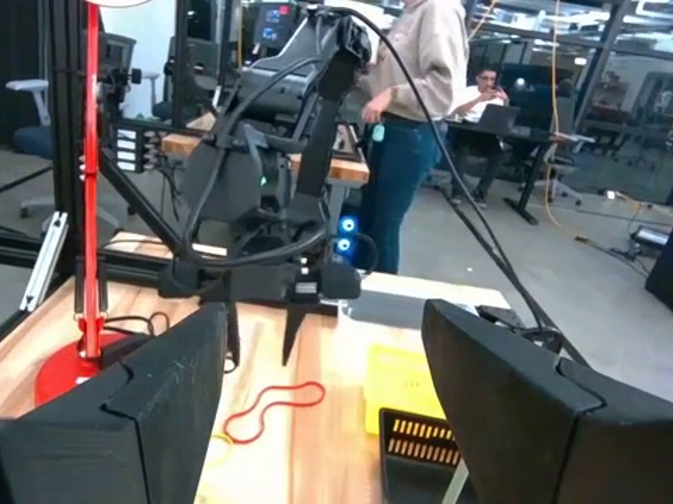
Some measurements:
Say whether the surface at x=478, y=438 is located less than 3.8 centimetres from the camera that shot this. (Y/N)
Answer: N
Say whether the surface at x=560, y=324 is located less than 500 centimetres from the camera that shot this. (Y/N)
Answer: Y
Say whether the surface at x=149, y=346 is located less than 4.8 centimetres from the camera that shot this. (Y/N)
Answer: N
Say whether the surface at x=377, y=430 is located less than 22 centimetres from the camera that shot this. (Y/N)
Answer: N
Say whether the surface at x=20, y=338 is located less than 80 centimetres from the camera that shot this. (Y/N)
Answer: Y
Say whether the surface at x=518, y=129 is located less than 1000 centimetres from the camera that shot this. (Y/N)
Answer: Y
